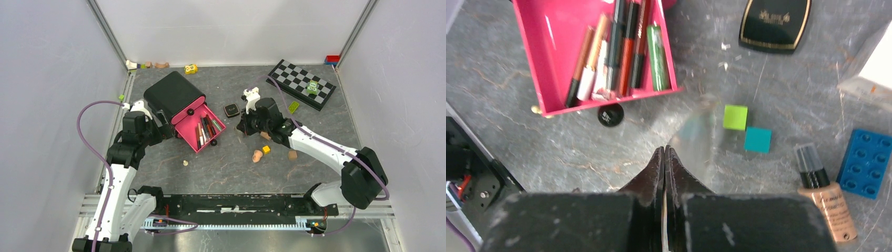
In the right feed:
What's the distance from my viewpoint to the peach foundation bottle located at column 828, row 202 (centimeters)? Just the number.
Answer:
20.7
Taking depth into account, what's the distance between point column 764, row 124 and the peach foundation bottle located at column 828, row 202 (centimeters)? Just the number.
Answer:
9.8
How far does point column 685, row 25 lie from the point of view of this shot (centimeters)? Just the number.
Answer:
29.8
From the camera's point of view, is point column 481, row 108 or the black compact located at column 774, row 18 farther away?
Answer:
point column 481, row 108
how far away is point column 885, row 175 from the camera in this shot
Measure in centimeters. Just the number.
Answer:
22.4
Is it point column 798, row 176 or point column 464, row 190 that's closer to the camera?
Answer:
point column 798, row 176
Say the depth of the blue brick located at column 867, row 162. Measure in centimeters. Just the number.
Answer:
22.0
